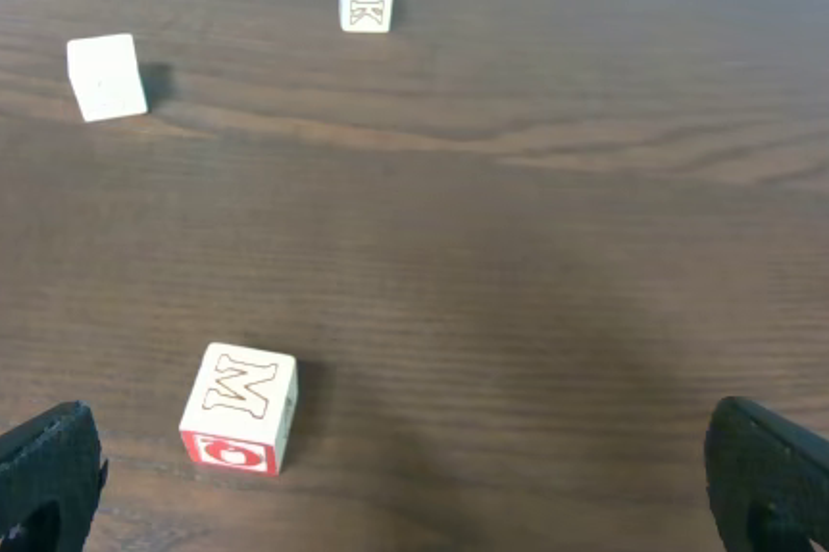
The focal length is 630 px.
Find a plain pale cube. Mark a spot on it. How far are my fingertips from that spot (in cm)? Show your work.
Where the fingertips would meet: pixel (391, 449), depth: about 9.5 cm
Plain pale cube: pixel (106, 79), depth: about 30.0 cm
Forward = object depth - fingertip depth = 30.0 - 9.5 = 20.5 cm
Right of the fingertips: about -13.8 cm
Down from the fingertips: about -10.3 cm
Distance = sqrt(forward^2 + right^2 + down^2) = sqrt(20.5^2 + (-13.8)^2 + (-10.3)^2) = 26.8 cm
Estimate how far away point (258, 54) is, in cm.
35.7
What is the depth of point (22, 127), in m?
0.300
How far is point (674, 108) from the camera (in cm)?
36.2
